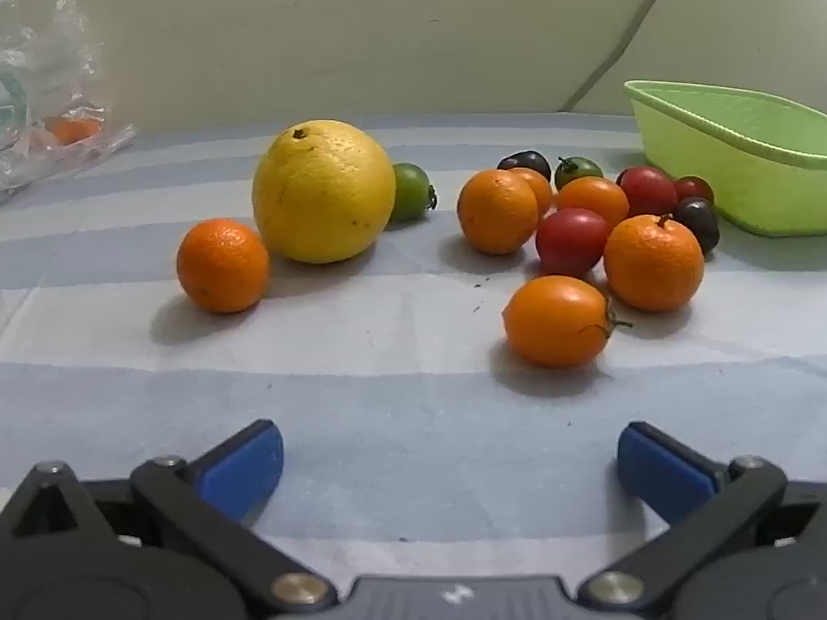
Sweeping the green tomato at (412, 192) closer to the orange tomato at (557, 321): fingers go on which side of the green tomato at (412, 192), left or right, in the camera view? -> left
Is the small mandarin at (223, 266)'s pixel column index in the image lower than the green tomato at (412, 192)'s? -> yes
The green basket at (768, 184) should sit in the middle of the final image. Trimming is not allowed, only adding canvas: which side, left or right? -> right
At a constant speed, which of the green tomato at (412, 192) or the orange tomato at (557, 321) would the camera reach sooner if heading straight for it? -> the orange tomato
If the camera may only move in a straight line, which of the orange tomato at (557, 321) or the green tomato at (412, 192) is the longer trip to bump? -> the green tomato
